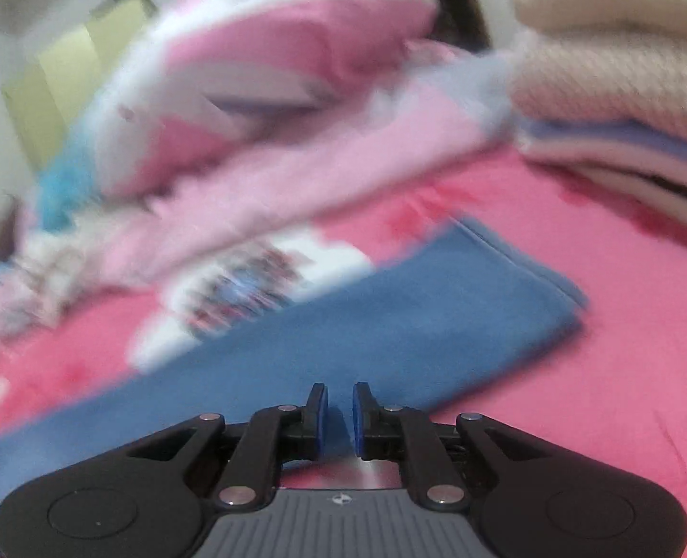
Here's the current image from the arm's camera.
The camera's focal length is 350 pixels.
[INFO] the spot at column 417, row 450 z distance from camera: 71 millimeters
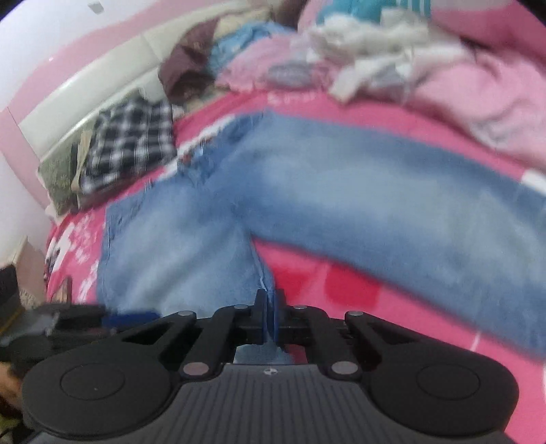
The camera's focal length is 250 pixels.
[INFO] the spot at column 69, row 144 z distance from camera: 575 millimeters
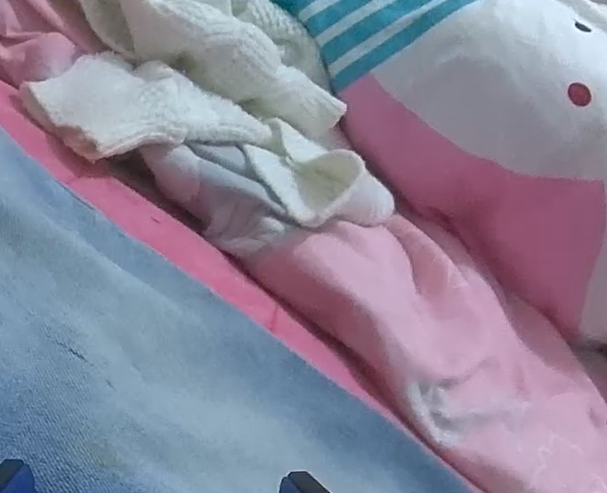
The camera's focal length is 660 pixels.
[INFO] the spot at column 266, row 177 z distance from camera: 409 millimeters
